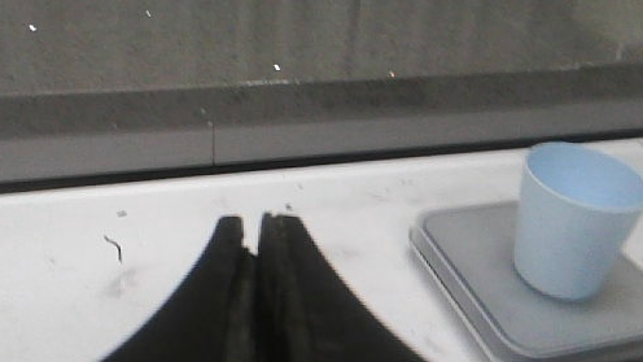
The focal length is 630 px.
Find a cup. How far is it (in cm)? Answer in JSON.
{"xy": [565, 200], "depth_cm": 38.8}
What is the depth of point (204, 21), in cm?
70.7
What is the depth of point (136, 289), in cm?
47.1
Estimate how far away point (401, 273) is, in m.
0.499
